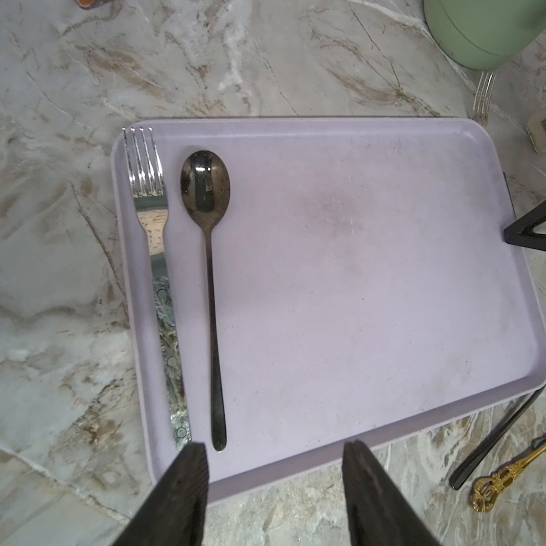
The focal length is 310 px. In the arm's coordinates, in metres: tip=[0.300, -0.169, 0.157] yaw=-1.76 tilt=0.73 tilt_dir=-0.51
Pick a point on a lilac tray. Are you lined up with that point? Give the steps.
Lilac tray: pixel (382, 332)
Going straight down, the gripper lands at: (229, 394)
Offset right in the image ~ 0.131 m
Offset up in the image ~ 0.042 m
Image right, in the arm's axes = (cos(yaw), sin(yaw)) = (cos(-1.76), sin(-1.76)) = (-0.188, -0.982)
Image up, in the arm's axes = (-sin(yaw), cos(yaw)) = (0.982, -0.188)
Move = offset right * image right + offset up * image up = 0.131 * (-0.188, -0.982) + 0.042 * (0.982, -0.188) = (0.017, -0.137) m
Goal = tip + move = (0.300, -0.169) + (0.017, -0.137) = (0.317, -0.306) m
Distance to move = sqrt(0.017**2 + (-0.137)**2) = 0.138 m
Lined up (within 0.02 m)? 0.138 >= 0.02, so no
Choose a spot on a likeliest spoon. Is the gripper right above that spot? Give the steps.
Likeliest spoon: pixel (203, 173)
Going straight down, the gripper lands at: (229, 394)
Offset right in the image ~ -0.026 m
Offset up in the image ~ 0.153 m
Image right, in the arm's axes = (cos(yaw), sin(yaw)) = (cos(-1.76), sin(-1.76)) = (-0.188, -0.982)
Image up, in the arm's axes = (-sin(yaw), cos(yaw)) = (0.982, -0.188)
Move = offset right * image right + offset up * image up = -0.026 * (-0.188, -0.982) + 0.153 * (0.982, -0.188) = (0.155, -0.003) m
Goal = tip + move = (0.300, -0.169) + (0.155, -0.003) = (0.455, -0.172) m
Distance to move = sqrt(0.155**2 + (-0.003)**2) = 0.155 m
Lined up (within 0.02 m)? 0.155 >= 0.02, so no
